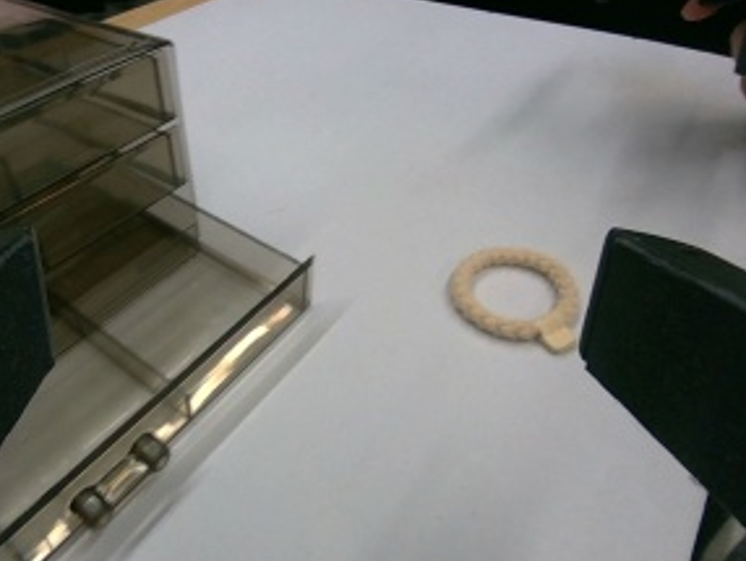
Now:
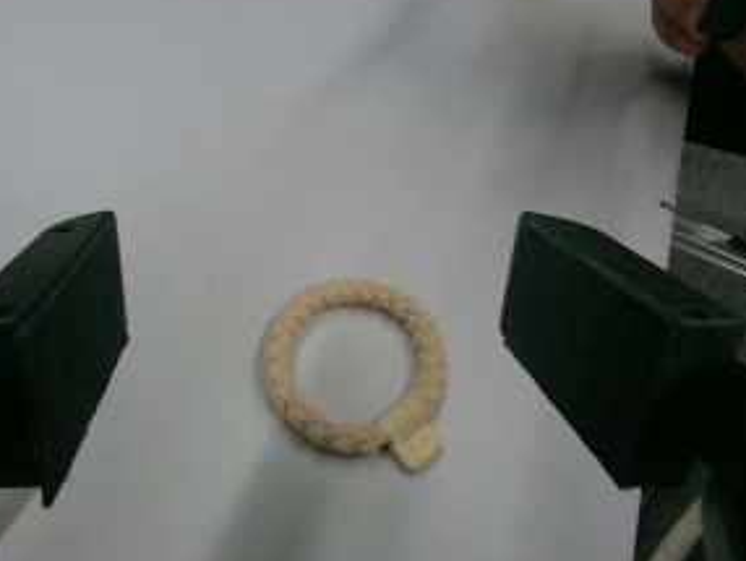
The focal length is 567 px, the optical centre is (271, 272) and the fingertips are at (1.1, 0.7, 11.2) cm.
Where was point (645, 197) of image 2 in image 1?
[744, 214]
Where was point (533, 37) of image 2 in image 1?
[642, 111]
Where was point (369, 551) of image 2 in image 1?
[527, 389]
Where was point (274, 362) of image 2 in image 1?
[460, 285]
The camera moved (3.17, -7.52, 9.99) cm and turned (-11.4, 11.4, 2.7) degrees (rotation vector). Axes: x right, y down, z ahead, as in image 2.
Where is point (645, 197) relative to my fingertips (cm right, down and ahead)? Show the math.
In image 1: (744, 214)
Lens distortion: small
Without the rotation = (744, 214) rotated by (11.4, -11.4, -2.7) degrees = (587, 93)
Shift in y = 93 - 197 = -104 px
Pixels from centre = 93 - 272 = -179 px
Depth = (focal length × move down - pixels from centre × move ahead) / shift = (567 × (-7.52) - (-179) × 9.99) / (-104) = (-4263.84 - (-1788.21)) / (-104) = -2475.63 / (-104) = 23.8 cm
Right of the camera ≈ 15.9 cm
Down from the camera ≈ -3.2 cm
Offset = (right, down, depth) - fingertips = (15.9, -3.2, 23.8) - (1.1, 0.7, 11.2) = (14.8, -3.9, 12.6) cm
Between the fingers? no
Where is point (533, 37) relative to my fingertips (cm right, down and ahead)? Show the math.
In image 1: (642, 111)
Lens distortion: small
Without the rotation = (642, 111) rotated by (11.4, -11.4, -2.7) degrees = (509, -11)
Shift in y = -11 - 37 = -48 px
Pixels from centre = -11 - 272 = -283 px
Depth = (focal length × move down - pixels from centre × move ahead) / shift = (567 × (-7.52) - (-283) × 9.99) / (-48) = (-4263.84 - (-2827.17)) / (-48) = -1436.67 / (-48) = 29.9 cm
Right of the camera ≈ 13.9 cm
Down from the camera ≈ -12.5 cm
Offset = (right, down, depth) - fingertips = (13.9, -12.5, 29.9) - (1.1, 0.7, 11.2) = (12.8, -13.2, 18.7) cm
Between the fingers? no
